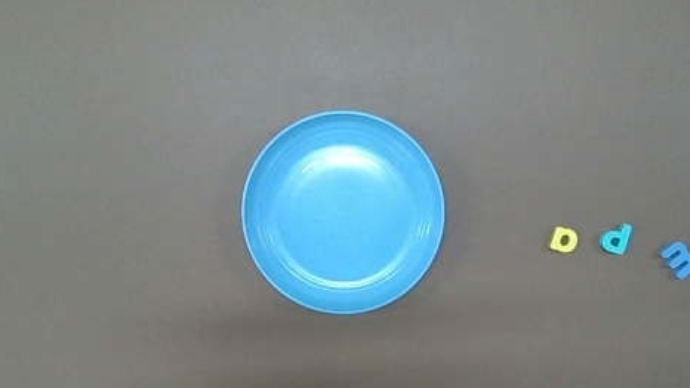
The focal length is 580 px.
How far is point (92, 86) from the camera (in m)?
0.56
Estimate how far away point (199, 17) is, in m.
0.55
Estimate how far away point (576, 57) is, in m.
0.56
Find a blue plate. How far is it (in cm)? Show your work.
Location: (342, 197)
Endpoints: (342, 111), (342, 313)
Span in the image = 313 − 111 = 202 px
True span ≈ 19.6 cm
Depth = focal length × true span / span in the image = 580 × 19.6 / 202 = 56.3 cm
